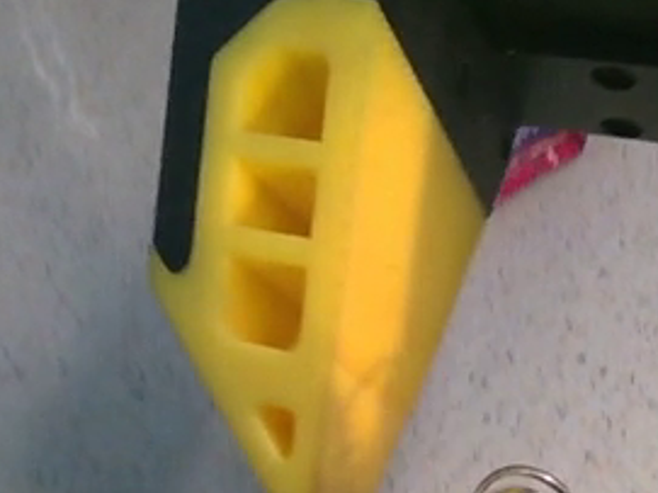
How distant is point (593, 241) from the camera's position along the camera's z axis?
0.41 meters

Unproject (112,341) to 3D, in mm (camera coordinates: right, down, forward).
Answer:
(-88, 40, 408)

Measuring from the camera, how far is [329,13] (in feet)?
0.35

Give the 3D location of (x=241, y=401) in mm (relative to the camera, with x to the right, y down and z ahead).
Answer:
(-10, 18, 109)

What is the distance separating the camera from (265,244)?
10.8 centimetres

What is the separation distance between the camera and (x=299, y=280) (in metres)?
0.11

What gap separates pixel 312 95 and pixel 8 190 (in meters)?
0.42

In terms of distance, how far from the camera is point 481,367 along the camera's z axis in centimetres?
36.7

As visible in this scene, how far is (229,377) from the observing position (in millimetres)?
110

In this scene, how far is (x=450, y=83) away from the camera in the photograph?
0.420 feet

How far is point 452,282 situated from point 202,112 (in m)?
0.05

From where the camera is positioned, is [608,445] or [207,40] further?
[608,445]

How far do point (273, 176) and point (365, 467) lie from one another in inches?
1.48

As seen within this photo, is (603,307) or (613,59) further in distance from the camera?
(603,307)

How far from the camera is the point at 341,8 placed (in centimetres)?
10.6

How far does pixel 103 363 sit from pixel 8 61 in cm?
27.3

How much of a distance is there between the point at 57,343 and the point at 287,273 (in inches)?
12.69

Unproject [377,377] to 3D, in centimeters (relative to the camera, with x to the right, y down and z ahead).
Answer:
(0.6, 1.6, 11.7)

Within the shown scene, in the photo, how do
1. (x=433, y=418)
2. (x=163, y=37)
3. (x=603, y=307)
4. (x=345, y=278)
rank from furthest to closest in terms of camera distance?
(x=163, y=37) > (x=603, y=307) > (x=433, y=418) > (x=345, y=278)

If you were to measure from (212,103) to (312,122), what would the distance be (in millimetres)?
13

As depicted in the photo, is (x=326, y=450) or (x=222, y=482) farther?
(x=222, y=482)

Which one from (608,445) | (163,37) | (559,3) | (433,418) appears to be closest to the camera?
(559,3)

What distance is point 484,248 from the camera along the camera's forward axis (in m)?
0.42
